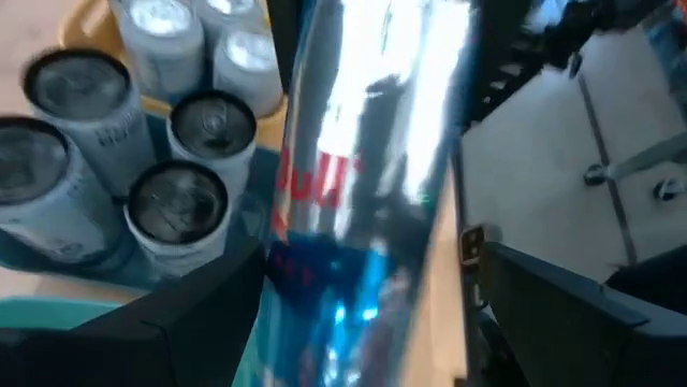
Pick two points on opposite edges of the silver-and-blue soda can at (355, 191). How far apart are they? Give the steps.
Actual size ≈ 4.4 cm
Endpoints: (277, 180), (438, 204)
Size in pixels = sqrt((438 - 277)^2 + (204 - 180)^2) = 163 px
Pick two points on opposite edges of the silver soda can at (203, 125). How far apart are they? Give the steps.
Actual size ≈ 5.8 cm
Endpoints: (177, 105), (249, 162)
Size in pixels = sqrt((249 - 177)^2 + (162 - 105)^2) = 92 px
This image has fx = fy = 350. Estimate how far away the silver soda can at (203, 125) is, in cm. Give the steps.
Depth = focal length * actual size / size in pixels = 350 * 5.8 / 92 = 22.1 cm
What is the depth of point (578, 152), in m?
1.957
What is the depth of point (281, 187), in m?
0.093
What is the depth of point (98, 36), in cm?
33.7
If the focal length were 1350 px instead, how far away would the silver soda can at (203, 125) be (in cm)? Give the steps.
Depth = focal length * actual size / size in pixels = 1350 * 5.8 / 92 = 85.1 cm
